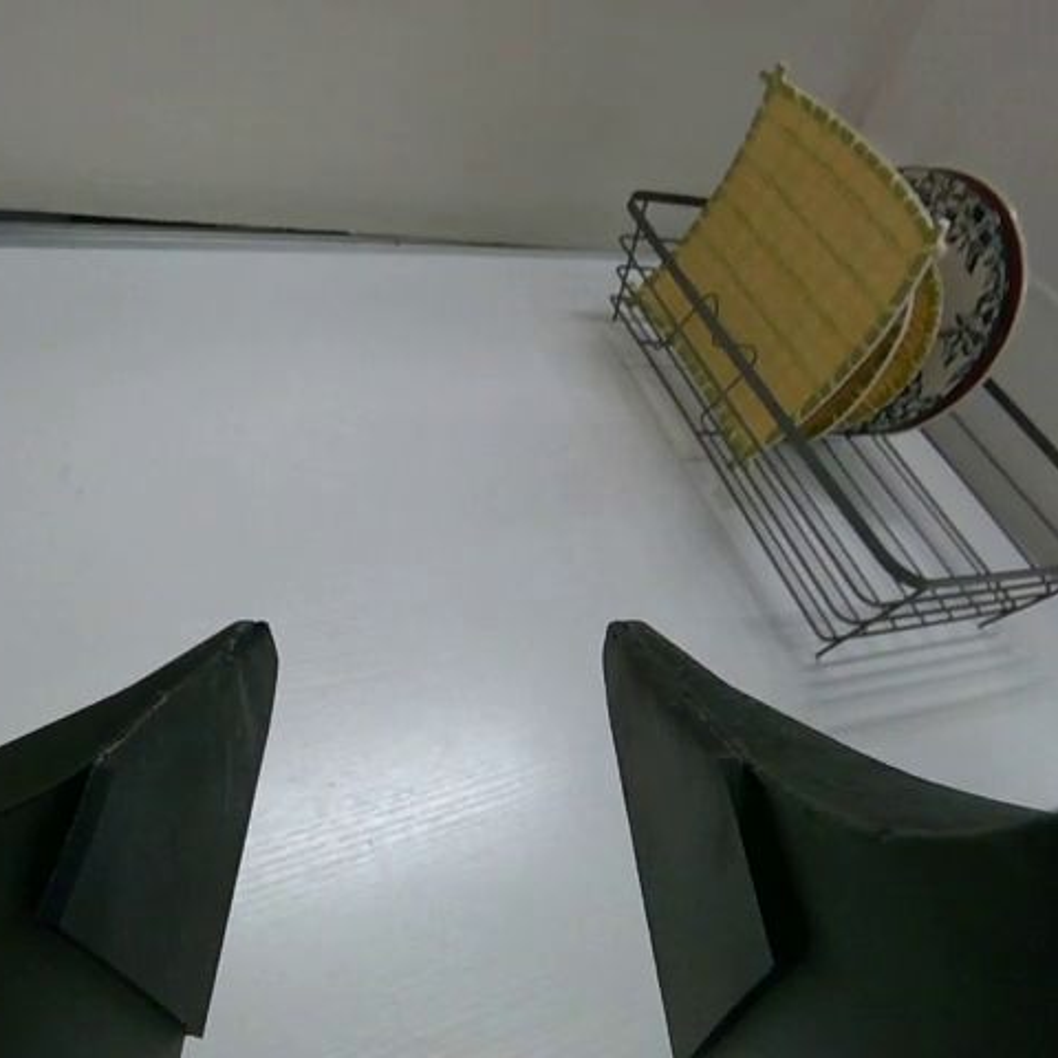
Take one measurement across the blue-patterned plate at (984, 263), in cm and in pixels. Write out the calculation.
Actual size ≈ 18.4 cm
Opposite edges: (918, 427), (975, 178)
Size in pixels = √((975 - 918)² + (427 - 178)²) = 255 px
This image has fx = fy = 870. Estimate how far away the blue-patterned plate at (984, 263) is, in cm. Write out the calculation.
Depth = focal length · actual size / size in pixels = 870 · 18.4 / 255 = 62.8 cm
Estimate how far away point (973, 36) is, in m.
0.770
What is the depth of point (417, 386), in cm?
63.4
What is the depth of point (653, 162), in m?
0.833
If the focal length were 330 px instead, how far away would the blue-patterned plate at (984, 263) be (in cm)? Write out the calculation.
Depth = focal length · actual size / size in pixels = 330 · 18.4 / 255 = 23.8 cm
